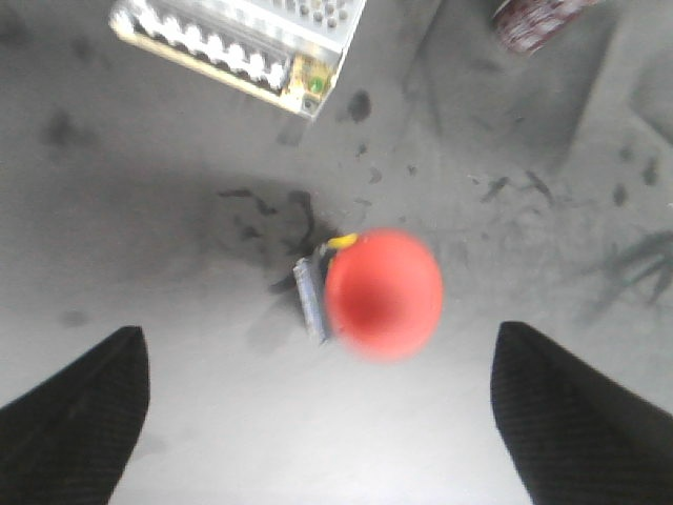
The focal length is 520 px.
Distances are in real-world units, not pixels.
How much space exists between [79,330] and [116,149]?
76mm

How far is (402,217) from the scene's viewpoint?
0.816 feet

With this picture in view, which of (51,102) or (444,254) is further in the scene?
(444,254)

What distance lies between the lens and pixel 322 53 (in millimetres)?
214

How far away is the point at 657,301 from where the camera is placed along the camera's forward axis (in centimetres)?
27.7

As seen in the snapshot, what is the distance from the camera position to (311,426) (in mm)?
230

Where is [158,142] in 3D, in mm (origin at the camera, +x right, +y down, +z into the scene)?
(-71, -38, 226)

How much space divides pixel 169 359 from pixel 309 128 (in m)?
0.12

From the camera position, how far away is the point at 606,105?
0.924 ft

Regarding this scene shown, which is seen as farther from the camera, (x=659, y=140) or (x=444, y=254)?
(x=659, y=140)

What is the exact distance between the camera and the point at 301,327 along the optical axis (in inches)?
9.15

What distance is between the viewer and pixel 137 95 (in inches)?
8.89

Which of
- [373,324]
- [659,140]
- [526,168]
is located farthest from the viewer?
[659,140]

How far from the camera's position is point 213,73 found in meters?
0.23

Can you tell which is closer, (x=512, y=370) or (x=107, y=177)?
(x=512, y=370)

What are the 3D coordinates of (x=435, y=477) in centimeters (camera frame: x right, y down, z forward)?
(5.2, 11.3, 24.0)

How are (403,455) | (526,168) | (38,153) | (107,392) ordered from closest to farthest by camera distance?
(107,392) → (38,153) → (403,455) → (526,168)

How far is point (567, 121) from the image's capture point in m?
0.28

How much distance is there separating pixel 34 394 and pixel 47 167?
0.513 ft

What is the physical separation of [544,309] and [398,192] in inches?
3.75

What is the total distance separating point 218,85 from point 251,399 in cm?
13.8

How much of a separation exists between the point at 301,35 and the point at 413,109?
7.5cm

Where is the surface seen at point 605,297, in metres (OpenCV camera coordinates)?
(0.145, 0.034, 0.270)
